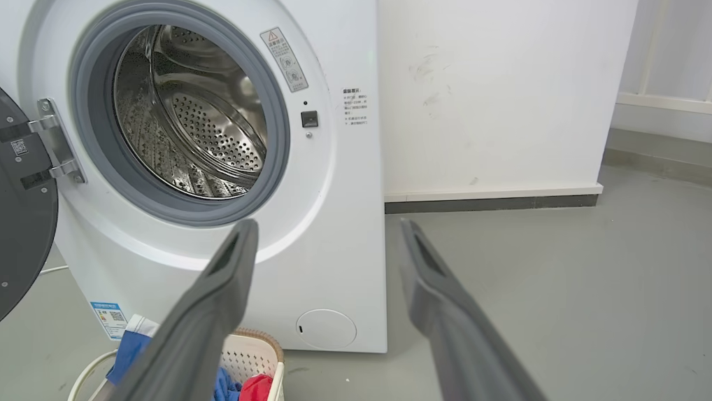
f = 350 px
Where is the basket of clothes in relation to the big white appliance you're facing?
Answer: The basket is on the floor in front of the appliance, near its lower left side.
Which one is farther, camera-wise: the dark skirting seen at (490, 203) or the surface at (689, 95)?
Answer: surface at (689, 95)
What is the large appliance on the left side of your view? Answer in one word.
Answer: Washer
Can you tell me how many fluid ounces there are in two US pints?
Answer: 32 fluid ounces
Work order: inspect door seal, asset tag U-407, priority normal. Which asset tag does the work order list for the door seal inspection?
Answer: U-407
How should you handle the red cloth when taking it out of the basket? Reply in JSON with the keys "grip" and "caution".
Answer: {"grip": "pinch a loose fold of the cloth between both fingers and lift slowly", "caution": "avoid catching the rim of the basket or dragging other clothes out"}
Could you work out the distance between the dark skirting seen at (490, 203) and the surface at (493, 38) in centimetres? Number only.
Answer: 49
